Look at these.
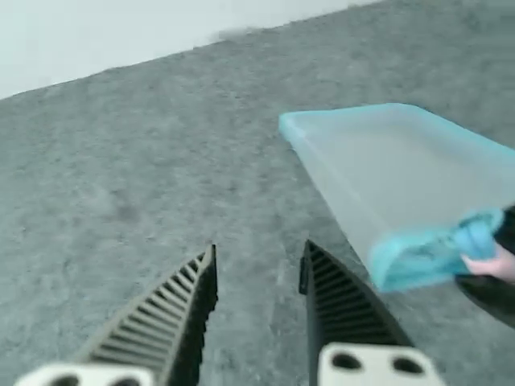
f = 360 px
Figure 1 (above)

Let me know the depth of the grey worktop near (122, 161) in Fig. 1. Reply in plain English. The depth is 358 millimeters.
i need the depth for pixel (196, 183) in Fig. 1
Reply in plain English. Depth: 335 millimeters.
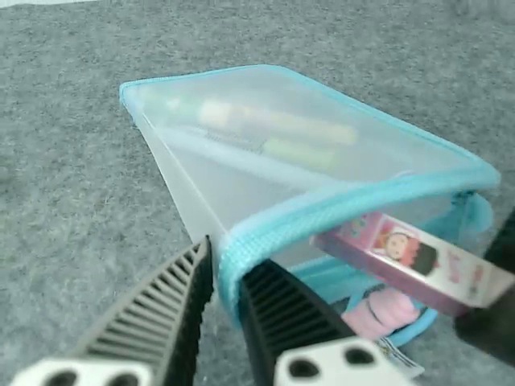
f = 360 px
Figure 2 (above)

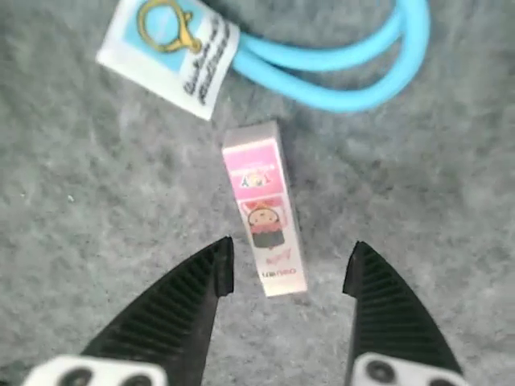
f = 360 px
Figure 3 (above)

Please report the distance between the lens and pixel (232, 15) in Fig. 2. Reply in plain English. Roughly 358 millimeters.
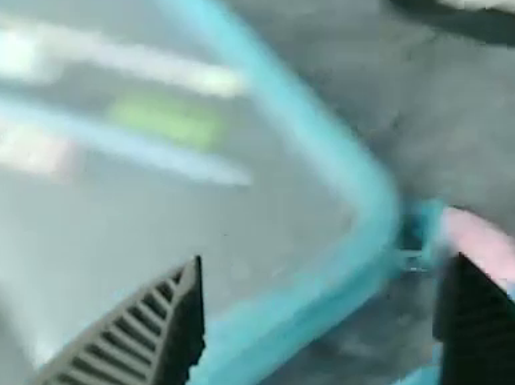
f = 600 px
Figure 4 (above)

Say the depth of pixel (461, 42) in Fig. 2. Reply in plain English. 351 millimeters or so.
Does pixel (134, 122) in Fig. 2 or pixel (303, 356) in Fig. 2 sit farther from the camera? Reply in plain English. It's pixel (134, 122) in Fig. 2.
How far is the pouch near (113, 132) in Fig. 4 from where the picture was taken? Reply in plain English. Maybe 231 millimeters.
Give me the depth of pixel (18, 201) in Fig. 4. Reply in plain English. About 229 millimeters.
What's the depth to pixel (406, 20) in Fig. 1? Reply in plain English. Pixel (406, 20) in Fig. 1 sits about 433 millimeters away.
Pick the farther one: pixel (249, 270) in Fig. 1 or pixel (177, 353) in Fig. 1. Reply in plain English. Pixel (249, 270) in Fig. 1 is deeper.
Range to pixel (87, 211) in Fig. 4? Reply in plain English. It's 221 millimeters away.
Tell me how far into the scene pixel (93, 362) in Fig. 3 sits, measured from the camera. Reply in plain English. Estimated at 74 millimeters.
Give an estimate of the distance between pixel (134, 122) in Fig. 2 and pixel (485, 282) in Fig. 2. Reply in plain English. ~235 millimeters
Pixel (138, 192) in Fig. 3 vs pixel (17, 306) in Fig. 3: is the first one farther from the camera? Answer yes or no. No
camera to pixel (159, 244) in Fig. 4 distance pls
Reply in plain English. The camera is 210 millimeters from pixel (159, 244) in Fig. 4.
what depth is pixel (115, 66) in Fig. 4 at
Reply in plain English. The camera is 240 millimeters from pixel (115, 66) in Fig. 4.
